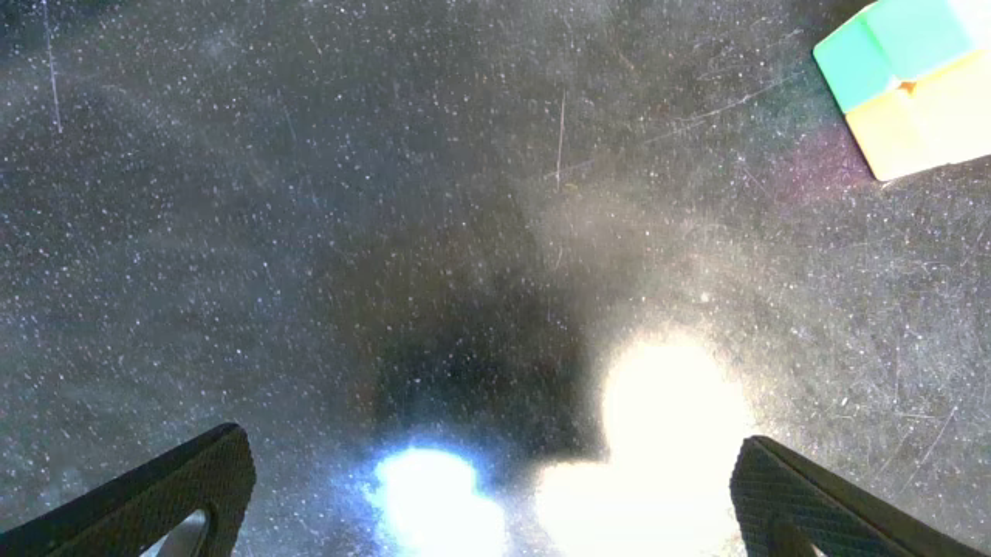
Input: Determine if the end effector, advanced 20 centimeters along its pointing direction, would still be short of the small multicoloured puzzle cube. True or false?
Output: False
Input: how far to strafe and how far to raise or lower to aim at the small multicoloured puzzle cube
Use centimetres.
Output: 11.2 centimeters to the right and 6.2 centimeters up to line up with the small multicoloured puzzle cube.
